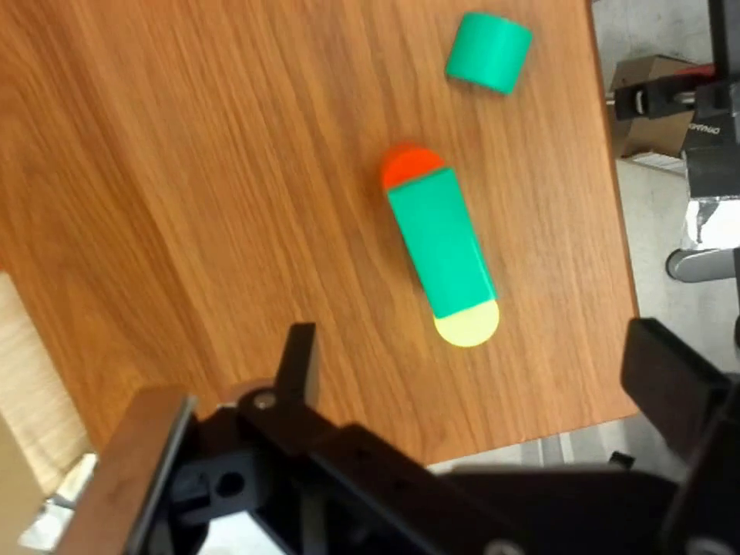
What's the as-the-crow-flies distance from the green bar at pixel (443, 243) to the red rod at pixel (411, 164), in centimeters? 5.0 centimeters
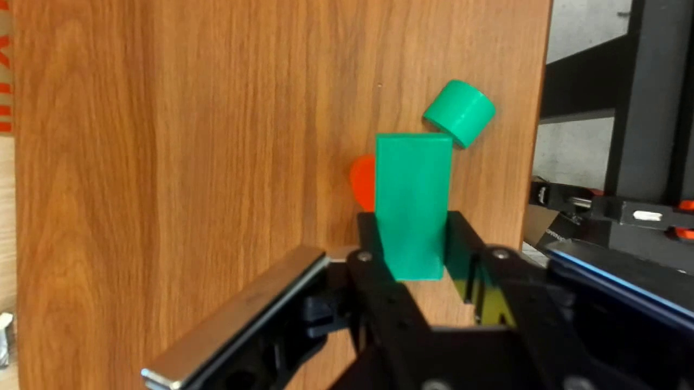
What's the as-the-crow-flies distance from the red rod at pixel (362, 181) to the bar at pixel (413, 179), in centimeters? 9.7 centimeters
